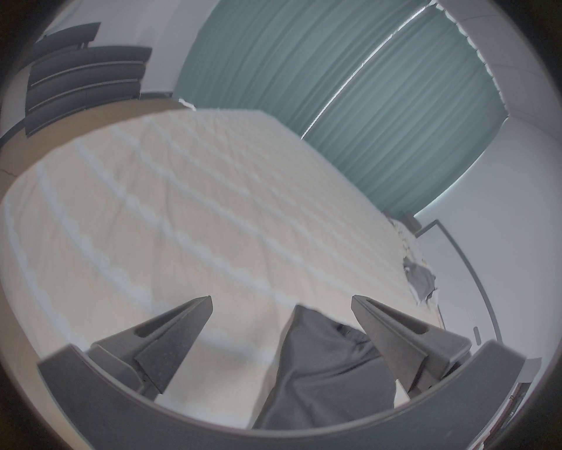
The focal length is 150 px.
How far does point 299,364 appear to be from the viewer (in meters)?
0.126

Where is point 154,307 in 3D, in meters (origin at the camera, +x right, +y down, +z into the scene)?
(-0.116, 0.075, 0.103)

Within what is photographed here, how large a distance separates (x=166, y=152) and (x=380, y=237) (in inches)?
36.18

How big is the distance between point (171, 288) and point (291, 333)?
139 millimetres

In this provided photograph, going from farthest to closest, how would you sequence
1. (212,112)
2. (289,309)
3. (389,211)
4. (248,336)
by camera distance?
(389,211)
(212,112)
(289,309)
(248,336)

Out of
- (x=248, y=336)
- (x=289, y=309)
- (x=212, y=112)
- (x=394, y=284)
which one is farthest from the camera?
(x=394, y=284)

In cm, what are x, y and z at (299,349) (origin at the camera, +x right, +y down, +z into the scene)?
(2.1, 14.0, 14.0)

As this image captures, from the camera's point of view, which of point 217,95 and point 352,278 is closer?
point 352,278

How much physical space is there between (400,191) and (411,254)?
0.868 meters

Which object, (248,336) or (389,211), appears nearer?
(248,336)

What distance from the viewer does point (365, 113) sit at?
1.113 m

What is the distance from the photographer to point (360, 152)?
1.356 metres

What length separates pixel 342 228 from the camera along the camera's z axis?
0.456 meters

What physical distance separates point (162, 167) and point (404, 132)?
1.873 m

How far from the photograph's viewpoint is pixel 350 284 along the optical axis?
0.308 meters

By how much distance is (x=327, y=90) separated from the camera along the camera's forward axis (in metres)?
1.065

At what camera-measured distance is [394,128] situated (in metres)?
1.110

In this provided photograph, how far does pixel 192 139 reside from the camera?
0.275 meters

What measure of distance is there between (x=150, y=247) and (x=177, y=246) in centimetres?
3.1

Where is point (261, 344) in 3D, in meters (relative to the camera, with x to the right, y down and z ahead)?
(-0.021, 0.132, 0.142)

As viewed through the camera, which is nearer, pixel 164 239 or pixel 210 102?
pixel 164 239

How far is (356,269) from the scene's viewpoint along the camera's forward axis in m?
0.363

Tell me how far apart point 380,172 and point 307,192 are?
147.3 cm
